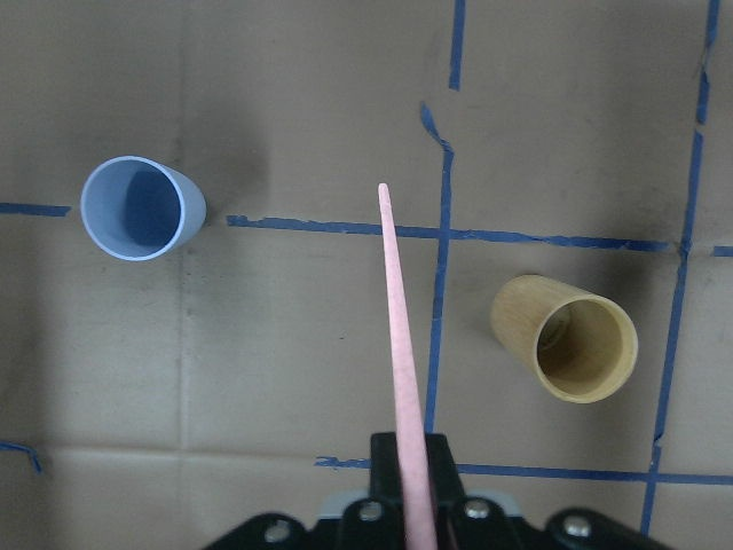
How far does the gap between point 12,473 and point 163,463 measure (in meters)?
0.157

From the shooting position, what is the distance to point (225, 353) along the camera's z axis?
1.727ft

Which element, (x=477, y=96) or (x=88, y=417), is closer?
(x=477, y=96)

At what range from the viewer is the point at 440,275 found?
519mm

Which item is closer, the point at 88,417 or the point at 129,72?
the point at 129,72

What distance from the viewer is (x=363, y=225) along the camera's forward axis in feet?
1.678

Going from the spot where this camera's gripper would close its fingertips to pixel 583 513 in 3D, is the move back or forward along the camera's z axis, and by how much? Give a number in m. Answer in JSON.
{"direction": "back", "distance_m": 0.053}

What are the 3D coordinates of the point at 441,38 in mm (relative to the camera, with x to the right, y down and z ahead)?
(63, -216, 489)

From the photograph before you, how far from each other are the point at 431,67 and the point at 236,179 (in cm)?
21.1

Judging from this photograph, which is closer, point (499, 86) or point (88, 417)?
point (499, 86)

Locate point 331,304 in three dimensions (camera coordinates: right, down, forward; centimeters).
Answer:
(-4.1, 3.2, 52.1)

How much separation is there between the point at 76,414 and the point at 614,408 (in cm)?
54.6

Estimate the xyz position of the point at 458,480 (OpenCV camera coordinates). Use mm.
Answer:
(21, 51, 128)

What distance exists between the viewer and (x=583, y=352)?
466 millimetres

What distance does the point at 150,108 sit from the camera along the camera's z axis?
0.494 meters

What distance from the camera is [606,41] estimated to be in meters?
0.492

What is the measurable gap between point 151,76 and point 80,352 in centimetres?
27.7

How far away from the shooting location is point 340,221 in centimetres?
51.1

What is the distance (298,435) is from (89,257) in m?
0.270

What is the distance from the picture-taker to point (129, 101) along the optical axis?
1.619 feet

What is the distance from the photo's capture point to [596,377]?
42.4 centimetres

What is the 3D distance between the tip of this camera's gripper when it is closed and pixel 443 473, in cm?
3.1

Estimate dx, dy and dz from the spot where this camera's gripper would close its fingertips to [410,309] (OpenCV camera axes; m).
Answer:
(0.026, -0.022, 0.364)

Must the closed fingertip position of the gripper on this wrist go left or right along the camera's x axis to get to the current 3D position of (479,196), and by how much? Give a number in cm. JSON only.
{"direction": "right", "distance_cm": 9.1}

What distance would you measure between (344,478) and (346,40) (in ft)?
1.411
